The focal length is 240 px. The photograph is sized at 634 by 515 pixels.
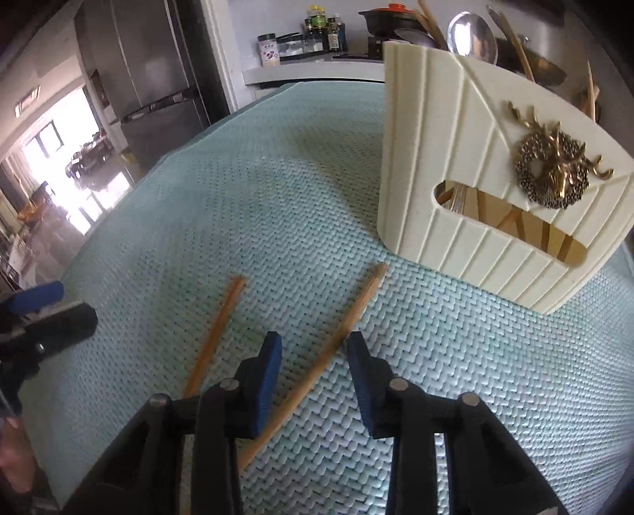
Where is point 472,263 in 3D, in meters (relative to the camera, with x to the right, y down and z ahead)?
(0.090, -0.006, 0.117)

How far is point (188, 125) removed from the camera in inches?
27.96

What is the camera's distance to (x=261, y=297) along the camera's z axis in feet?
0.491

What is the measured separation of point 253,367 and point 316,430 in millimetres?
48

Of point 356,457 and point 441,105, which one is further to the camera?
point 356,457

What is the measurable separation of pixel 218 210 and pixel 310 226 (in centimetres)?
9.2

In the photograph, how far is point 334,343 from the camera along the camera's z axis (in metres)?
0.126

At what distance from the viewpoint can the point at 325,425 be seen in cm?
10.2

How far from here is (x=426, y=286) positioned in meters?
0.139

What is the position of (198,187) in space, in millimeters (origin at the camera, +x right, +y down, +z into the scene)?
(-127, -95, 236)

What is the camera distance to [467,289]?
13.3cm

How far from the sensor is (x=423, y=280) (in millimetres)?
141

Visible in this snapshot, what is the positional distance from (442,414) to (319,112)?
40.4cm

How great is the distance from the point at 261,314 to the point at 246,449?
8.0 centimetres

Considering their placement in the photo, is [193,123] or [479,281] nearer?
[479,281]

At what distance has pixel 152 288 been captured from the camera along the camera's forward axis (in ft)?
0.540

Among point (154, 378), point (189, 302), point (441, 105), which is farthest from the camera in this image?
point (189, 302)

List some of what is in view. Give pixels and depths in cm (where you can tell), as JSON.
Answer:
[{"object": "big silver spoon", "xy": [471, 38]}, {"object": "cream box", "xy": [456, 166], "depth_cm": 8.2}, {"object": "green woven mat", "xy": [277, 206], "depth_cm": 19.9}, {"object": "gold deer badge", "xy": [552, 174]}]
